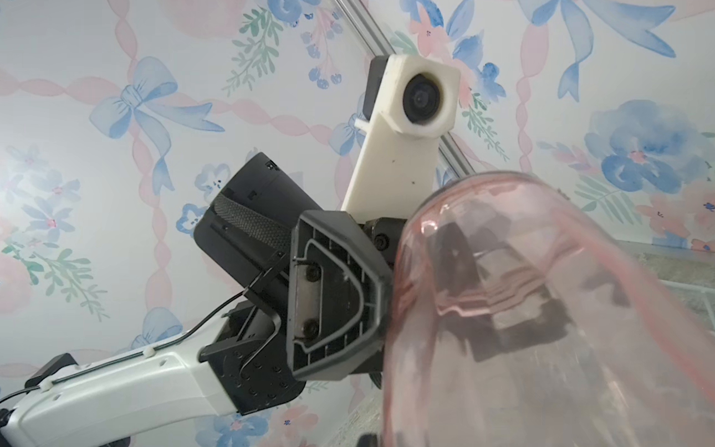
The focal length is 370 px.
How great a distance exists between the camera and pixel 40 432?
30.8 cm

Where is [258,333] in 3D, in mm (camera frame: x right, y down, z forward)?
(-65, 70, 255)

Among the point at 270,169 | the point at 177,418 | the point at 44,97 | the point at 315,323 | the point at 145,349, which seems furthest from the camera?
the point at 44,97

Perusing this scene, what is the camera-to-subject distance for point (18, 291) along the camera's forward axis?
2.125 ft

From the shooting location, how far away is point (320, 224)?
0.481 ft

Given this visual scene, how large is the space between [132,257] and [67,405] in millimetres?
424

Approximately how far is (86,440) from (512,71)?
2.070ft

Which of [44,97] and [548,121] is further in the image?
[44,97]

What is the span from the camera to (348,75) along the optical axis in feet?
2.54

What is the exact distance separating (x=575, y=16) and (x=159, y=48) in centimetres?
63.7

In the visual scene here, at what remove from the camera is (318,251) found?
0.505ft

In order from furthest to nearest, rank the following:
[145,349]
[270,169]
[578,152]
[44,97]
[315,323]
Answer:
[44,97] → [578,152] → [145,349] → [270,169] → [315,323]

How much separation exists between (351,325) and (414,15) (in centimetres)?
65.4

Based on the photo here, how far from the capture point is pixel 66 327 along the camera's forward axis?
0.67m

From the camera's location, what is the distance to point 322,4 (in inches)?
29.82

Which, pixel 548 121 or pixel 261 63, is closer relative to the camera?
pixel 548 121

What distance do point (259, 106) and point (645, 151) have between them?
24.75 inches

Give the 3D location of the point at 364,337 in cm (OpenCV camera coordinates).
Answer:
(0.2, 3.4, 11.6)

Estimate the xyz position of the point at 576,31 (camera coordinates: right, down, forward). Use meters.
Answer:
(0.262, -0.213, 0.430)

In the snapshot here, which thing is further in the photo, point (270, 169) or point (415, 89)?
point (270, 169)

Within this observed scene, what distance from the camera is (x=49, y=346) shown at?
0.67 metres

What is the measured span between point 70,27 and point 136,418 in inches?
24.07

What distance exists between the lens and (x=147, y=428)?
0.30 metres
